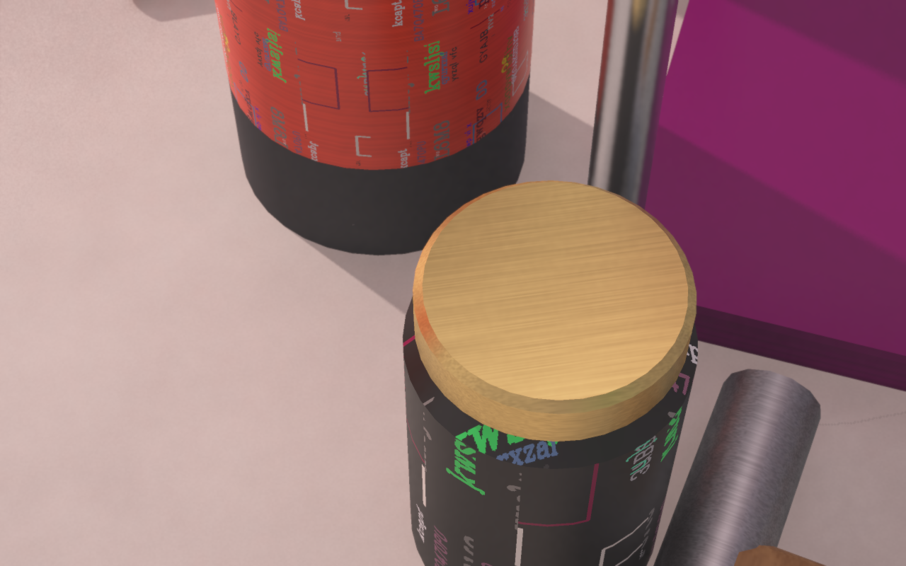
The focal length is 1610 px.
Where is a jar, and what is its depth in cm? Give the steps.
Position in the image: (546, 379)
Endpoints: (404, 373), (694, 373)
Size in pixels = 694 - 404 = 290 px
Actual size ~ 6.2 cm
Distance = focal length * actual size / size in pixels = 1610 * 6.2 / 290 = 34.4 cm
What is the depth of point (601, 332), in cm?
32.6
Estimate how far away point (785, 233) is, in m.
0.455
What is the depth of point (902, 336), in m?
0.435
